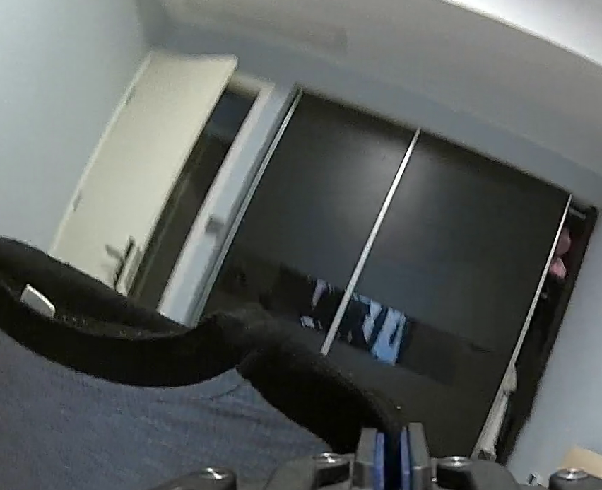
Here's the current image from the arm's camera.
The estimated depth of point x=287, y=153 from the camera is 2.97 m.
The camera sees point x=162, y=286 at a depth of 2.84 m.
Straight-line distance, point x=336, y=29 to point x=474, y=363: 1.89 m.
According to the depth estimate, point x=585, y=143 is 2.47 m from the camera.
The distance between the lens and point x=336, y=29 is 2.59 m.
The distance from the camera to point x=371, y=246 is 2.80 m.
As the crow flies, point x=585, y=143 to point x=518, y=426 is 1.56 m.
